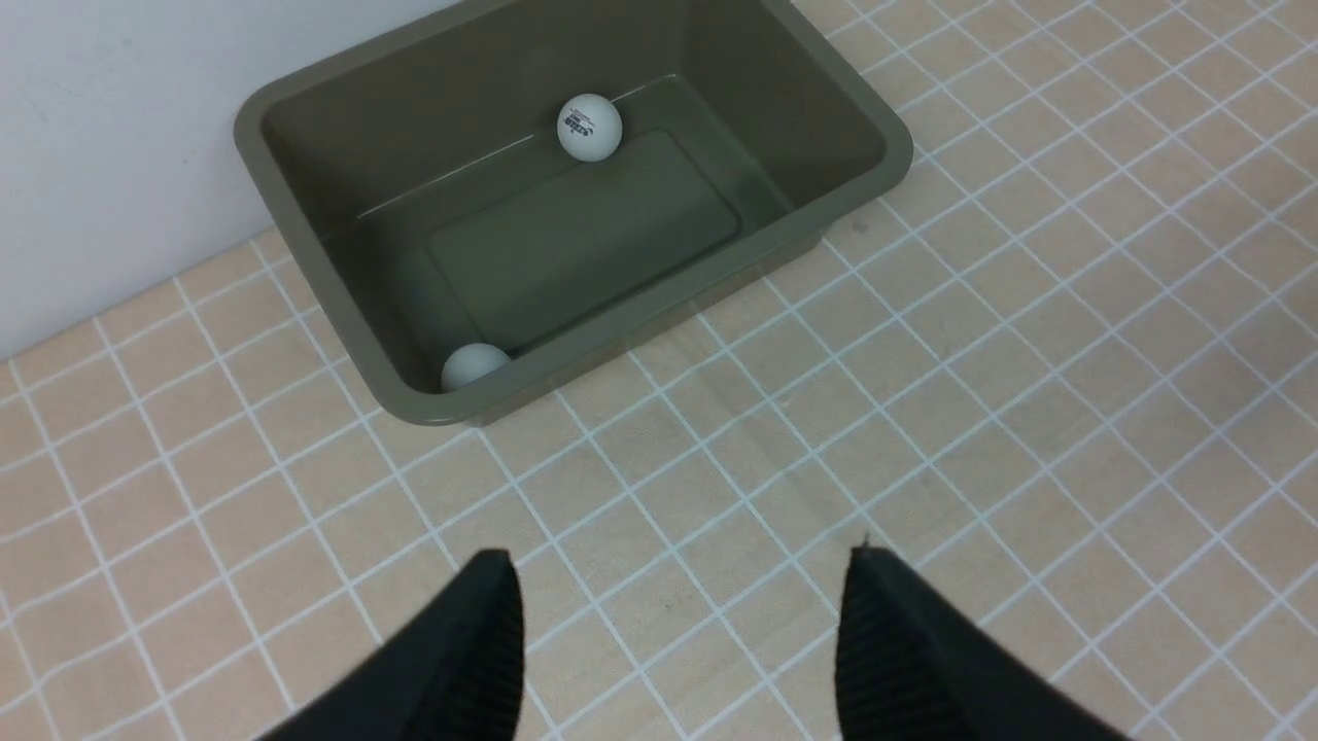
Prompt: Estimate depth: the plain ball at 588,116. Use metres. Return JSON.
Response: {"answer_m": 0.564}

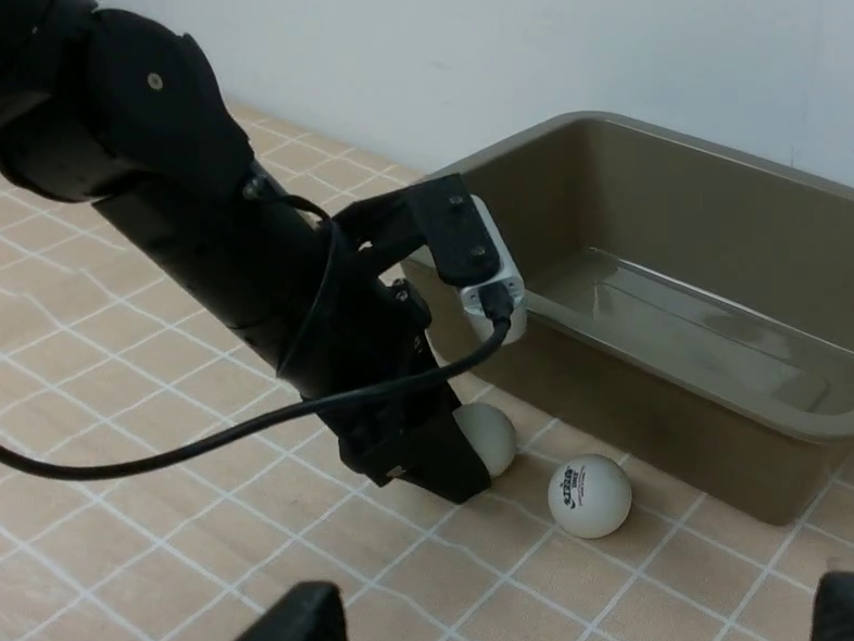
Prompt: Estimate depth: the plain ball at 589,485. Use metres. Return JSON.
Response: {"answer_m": 0.455}

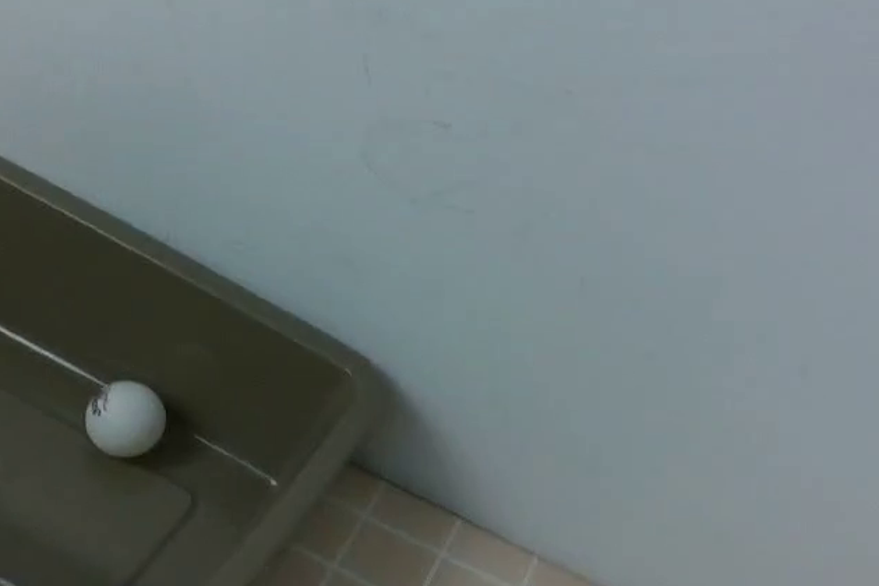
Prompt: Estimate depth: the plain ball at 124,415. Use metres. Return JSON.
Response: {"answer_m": 0.643}

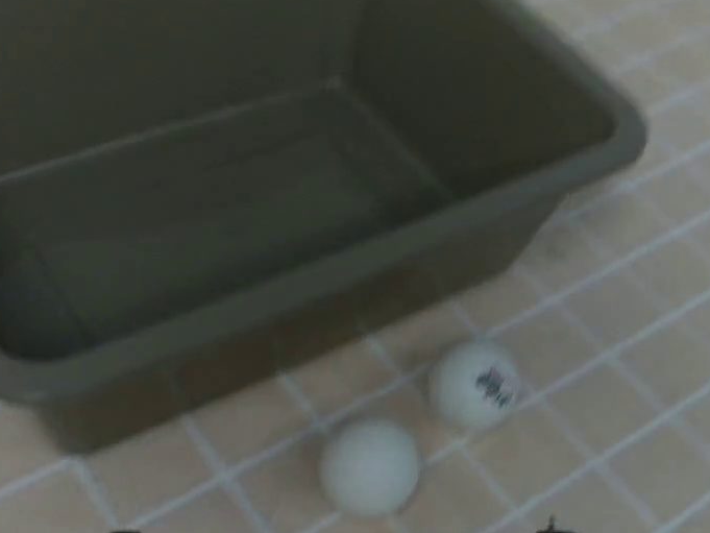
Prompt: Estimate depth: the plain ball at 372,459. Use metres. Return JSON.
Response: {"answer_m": 0.375}

